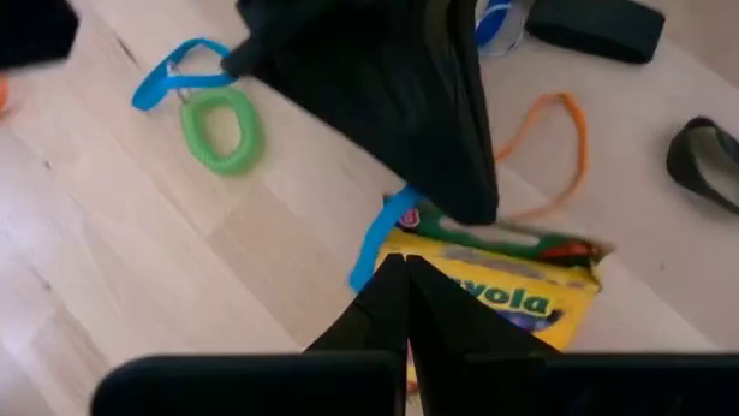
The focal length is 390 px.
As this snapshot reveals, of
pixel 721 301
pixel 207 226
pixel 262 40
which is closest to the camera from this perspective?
pixel 262 40

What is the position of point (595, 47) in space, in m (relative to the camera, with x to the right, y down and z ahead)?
(0.108, -0.077, 0.184)

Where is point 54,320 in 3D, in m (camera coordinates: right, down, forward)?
(-0.194, 0.070, 0.240)

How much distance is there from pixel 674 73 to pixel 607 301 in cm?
11.2

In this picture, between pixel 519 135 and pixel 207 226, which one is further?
pixel 207 226

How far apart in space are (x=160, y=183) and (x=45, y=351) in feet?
0.420

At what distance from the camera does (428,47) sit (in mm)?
97

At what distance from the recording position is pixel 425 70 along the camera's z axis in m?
0.099

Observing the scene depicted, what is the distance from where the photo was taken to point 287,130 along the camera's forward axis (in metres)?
0.218

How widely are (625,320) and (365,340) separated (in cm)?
17.0

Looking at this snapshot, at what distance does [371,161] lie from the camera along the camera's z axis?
20.7 centimetres

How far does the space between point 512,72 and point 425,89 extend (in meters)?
0.118

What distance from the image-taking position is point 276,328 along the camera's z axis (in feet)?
0.692

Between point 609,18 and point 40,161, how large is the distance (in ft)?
1.107

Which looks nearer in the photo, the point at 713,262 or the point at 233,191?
the point at 713,262

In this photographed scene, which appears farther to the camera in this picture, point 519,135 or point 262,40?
point 519,135

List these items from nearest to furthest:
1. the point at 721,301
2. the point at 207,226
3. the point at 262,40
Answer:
1. the point at 262,40
2. the point at 721,301
3. the point at 207,226

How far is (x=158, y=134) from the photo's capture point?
9.22 inches

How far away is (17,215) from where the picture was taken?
0.825ft

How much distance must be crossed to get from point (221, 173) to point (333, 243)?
0.078 meters

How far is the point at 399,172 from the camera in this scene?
112mm

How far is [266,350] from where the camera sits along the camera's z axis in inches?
8.32

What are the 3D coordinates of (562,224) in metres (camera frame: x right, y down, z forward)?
(0.093, 0.008, 0.186)
